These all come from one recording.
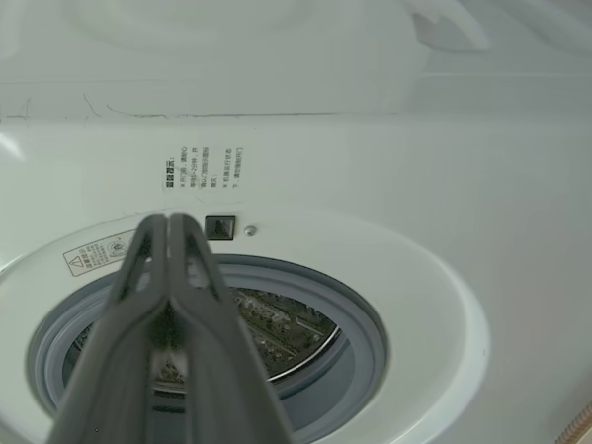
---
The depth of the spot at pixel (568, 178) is 366 mm.
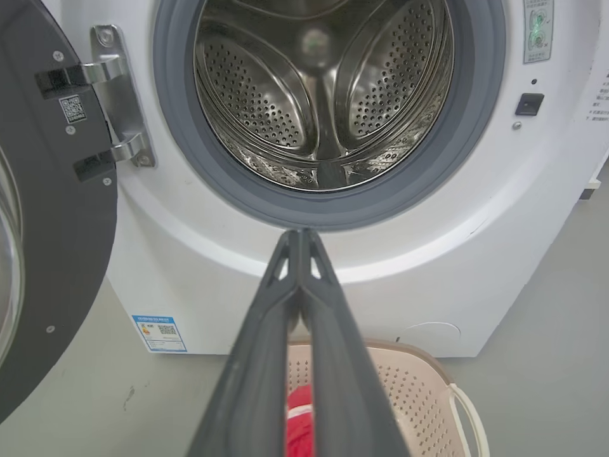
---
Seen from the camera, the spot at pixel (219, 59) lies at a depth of 650 mm.
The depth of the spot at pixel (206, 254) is 422 mm.
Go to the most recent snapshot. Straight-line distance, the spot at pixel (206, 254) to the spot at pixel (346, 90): 488 mm.
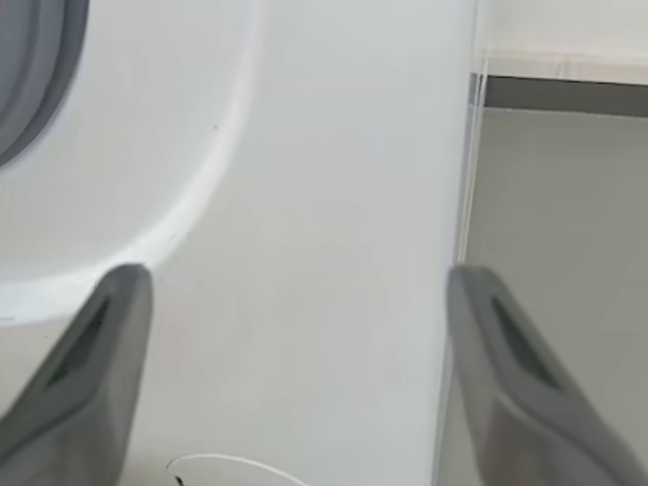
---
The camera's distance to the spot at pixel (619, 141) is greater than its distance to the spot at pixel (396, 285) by 558 mm.
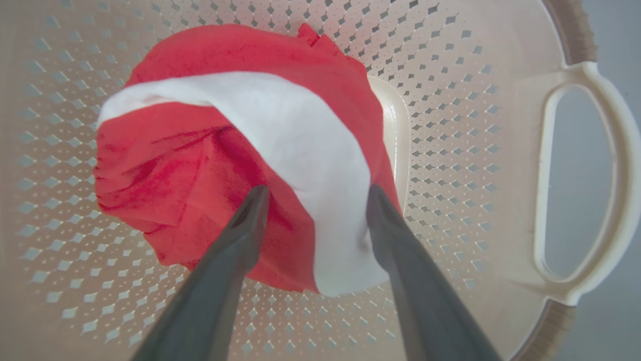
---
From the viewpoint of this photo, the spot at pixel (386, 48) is 198 mm away.
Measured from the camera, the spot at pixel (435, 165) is 232 mm away.
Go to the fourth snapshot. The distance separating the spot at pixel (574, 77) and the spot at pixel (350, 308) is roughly 204 mm.
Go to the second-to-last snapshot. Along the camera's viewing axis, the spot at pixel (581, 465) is 79 mm out.
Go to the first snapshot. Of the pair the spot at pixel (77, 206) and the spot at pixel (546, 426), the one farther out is the spot at pixel (546, 426).
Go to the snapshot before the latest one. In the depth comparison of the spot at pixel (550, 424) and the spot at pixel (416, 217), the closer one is the spot at pixel (550, 424).
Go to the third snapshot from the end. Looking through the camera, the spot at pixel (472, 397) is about 546 mm away.
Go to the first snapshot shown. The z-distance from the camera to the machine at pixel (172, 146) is 281 mm.
